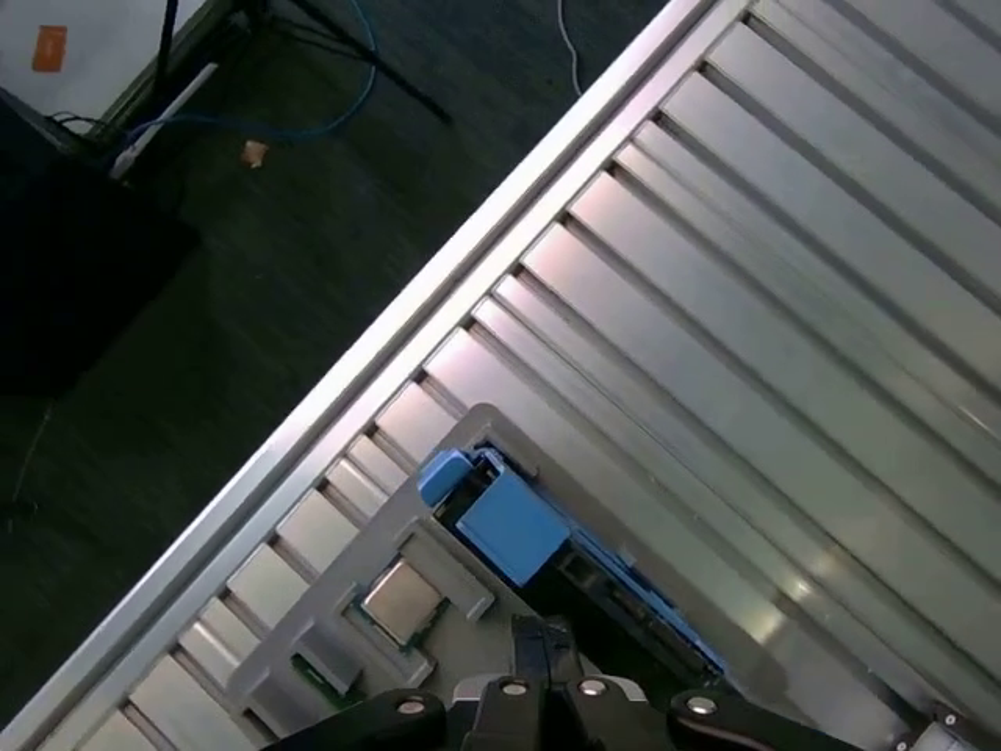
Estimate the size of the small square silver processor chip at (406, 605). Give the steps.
Actual size ≈ 3.3 cm
Opposite edges: (379, 579), (426, 625)
Size in pixels = √((426 − 379)² + (625 − 579)²) = 66 px
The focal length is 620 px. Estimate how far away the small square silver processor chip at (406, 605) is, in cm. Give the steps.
Distance from the camera = focal length × actual size ÷ size in pixels = 620 × 3.3 ÷ 66 = 31.0 cm
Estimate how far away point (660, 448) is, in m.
0.332
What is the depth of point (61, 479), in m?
1.145
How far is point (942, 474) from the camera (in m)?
0.325
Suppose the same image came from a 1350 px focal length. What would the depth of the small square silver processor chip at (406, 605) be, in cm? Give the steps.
Distance from the camera = focal length × actual size ÷ size in pixels = 1350 × 3.3 ÷ 66 = 67.5 cm
